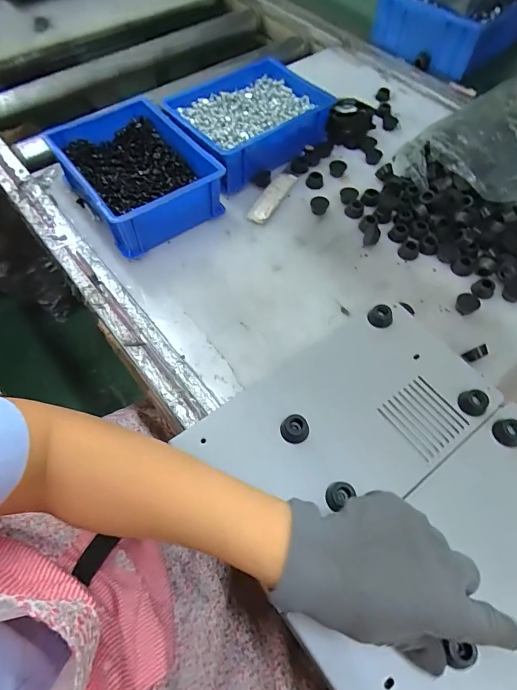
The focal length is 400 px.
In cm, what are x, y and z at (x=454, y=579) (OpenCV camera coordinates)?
(11.3, 13.5, 23.1)

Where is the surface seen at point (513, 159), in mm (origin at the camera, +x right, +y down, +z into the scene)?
(319, -232, 501)

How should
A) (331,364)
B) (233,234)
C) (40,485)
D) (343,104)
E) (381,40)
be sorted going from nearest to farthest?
(40,485) < (331,364) < (233,234) < (343,104) < (381,40)

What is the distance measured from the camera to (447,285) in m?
0.463

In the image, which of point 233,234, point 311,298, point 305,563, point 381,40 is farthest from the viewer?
point 381,40

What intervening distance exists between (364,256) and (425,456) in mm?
250

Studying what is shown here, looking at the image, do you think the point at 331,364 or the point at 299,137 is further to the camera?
the point at 299,137

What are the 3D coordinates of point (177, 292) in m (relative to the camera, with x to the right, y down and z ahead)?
(-0.093, -0.060, 0.455)

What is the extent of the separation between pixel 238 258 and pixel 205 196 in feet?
0.272

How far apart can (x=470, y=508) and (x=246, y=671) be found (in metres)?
0.281

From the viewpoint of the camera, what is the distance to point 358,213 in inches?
20.36

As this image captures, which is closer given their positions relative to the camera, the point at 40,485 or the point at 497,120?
the point at 40,485

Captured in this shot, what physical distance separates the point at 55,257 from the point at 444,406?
1.528 ft

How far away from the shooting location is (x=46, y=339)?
1.409 meters

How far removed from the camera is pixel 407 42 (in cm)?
74.0

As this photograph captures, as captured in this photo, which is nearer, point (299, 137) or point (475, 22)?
point (299, 137)

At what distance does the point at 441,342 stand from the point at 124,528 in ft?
1.126

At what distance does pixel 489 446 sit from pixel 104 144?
564 millimetres

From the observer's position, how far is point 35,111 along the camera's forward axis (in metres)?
0.738

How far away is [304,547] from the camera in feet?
0.798

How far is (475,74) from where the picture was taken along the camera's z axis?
2.306 ft

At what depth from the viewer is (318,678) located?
1.366 ft

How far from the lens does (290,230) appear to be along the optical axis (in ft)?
1.647
